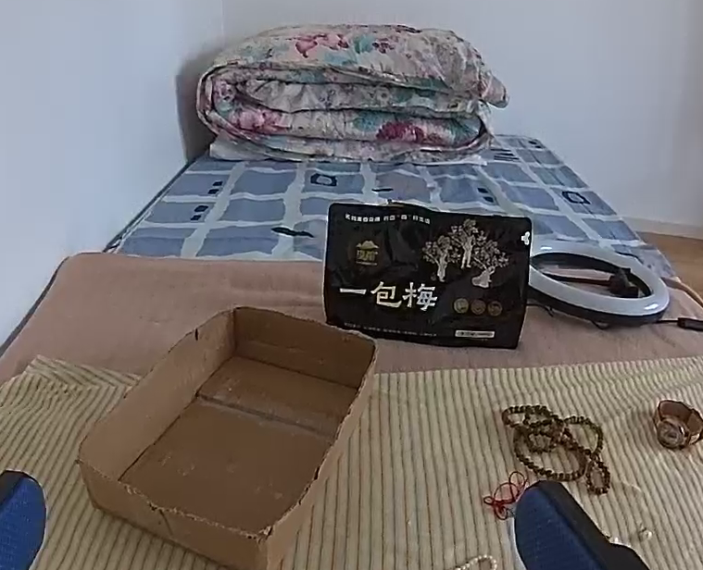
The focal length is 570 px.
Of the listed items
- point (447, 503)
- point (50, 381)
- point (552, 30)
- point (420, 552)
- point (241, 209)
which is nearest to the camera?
point (420, 552)

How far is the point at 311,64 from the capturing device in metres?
1.259

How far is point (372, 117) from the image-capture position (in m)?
1.358

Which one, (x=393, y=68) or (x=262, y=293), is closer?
(x=262, y=293)

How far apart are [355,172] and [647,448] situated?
0.955 metres

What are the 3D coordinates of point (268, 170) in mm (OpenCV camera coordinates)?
(-190, -267, 1303)

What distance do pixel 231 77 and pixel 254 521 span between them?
1.108 meters

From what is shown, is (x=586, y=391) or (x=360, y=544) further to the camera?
(x=586, y=391)

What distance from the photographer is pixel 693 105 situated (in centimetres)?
174.4

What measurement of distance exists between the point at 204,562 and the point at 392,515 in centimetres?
15.4

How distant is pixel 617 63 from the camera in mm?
1701

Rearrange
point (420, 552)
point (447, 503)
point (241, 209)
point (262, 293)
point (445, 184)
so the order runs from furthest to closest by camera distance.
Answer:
1. point (445, 184)
2. point (241, 209)
3. point (262, 293)
4. point (447, 503)
5. point (420, 552)

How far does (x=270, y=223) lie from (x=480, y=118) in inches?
25.64

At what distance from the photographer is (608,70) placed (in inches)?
67.59

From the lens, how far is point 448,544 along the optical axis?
409mm

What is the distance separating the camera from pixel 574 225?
3.601 feet

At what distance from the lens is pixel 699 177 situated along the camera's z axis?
1.869 meters

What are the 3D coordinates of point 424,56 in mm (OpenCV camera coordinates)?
(182, -534, 1263)

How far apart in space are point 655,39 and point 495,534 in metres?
1.877

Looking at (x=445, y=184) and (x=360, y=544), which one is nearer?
(x=360, y=544)

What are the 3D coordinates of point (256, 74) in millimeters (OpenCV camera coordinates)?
(-213, -499, 1272)

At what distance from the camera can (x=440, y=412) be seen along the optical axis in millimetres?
554

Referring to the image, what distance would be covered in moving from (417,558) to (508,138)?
1592 mm
